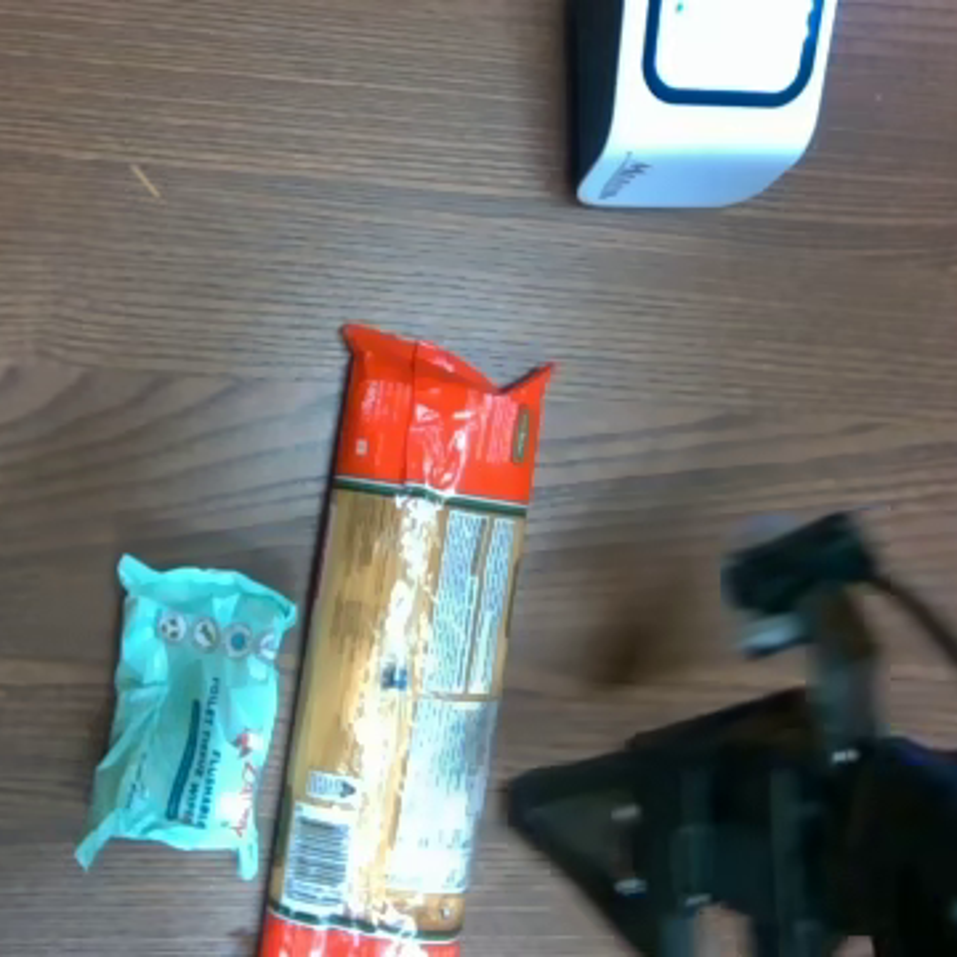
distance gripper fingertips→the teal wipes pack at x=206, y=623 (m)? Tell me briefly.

Close to 0.271 metres.

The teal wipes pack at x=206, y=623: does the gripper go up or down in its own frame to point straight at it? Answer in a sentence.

Shift down.

